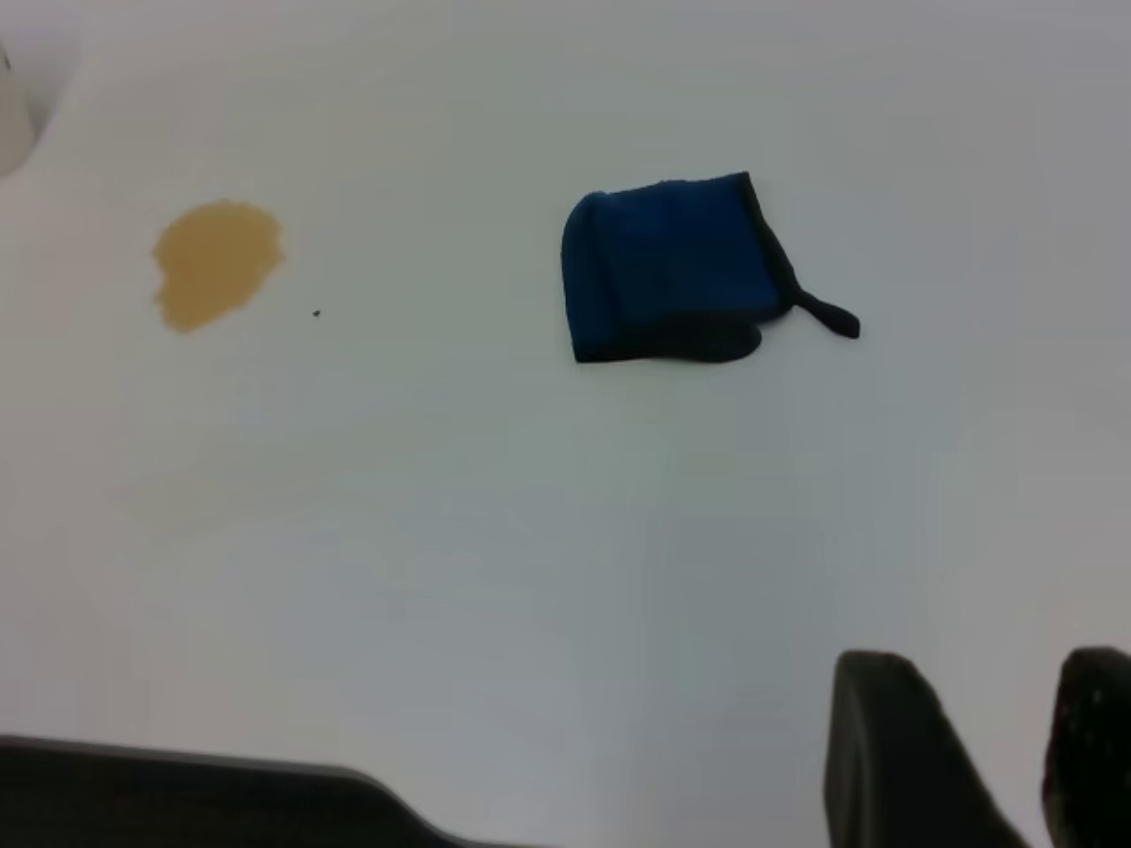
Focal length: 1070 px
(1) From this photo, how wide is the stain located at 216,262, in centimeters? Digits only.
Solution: 7.8
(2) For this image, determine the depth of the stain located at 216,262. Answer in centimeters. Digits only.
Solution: 61.8
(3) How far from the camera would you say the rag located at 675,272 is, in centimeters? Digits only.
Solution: 59.7
